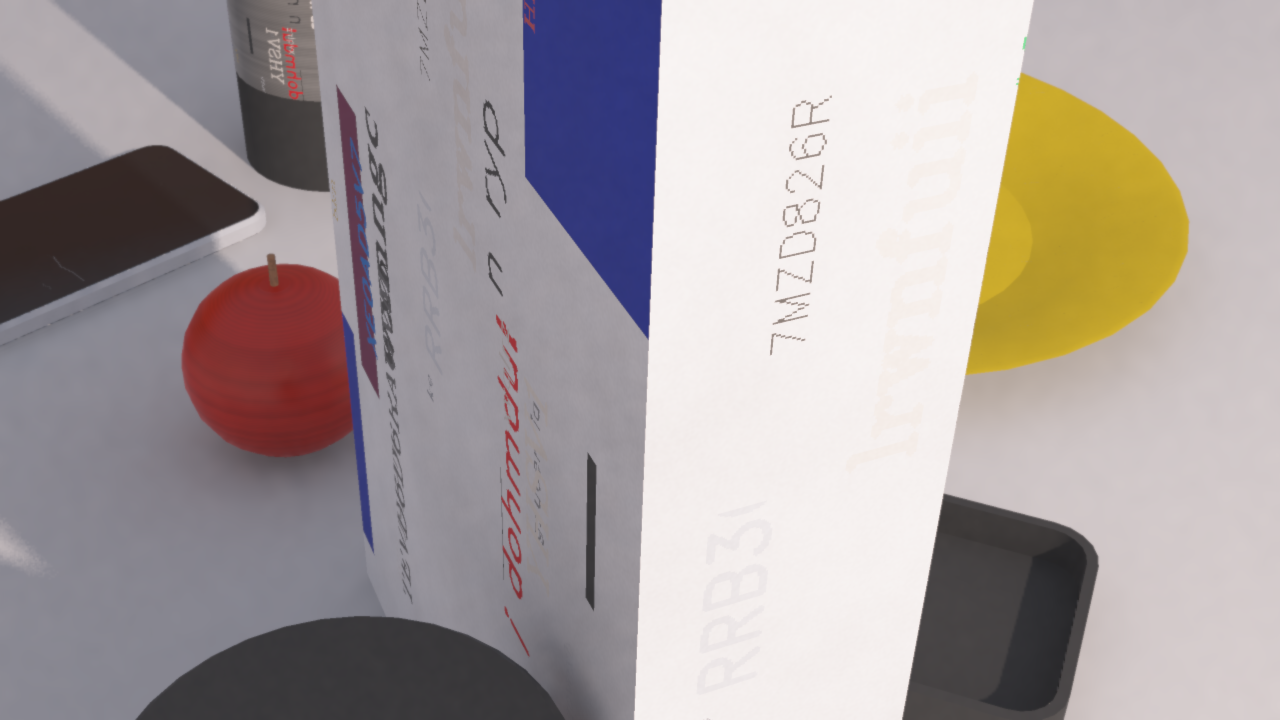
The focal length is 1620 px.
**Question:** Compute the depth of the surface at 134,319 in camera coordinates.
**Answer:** roughly 56.8 centimeters

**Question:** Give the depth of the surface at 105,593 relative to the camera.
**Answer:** roughly 46.0 centimeters

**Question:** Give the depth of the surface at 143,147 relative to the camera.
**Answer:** roughly 65.0 centimeters

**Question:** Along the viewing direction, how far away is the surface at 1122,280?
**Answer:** roughly 57.7 centimeters

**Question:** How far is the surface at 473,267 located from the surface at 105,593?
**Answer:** roughly 22.8 centimeters

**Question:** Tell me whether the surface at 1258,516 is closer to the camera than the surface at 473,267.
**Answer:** no

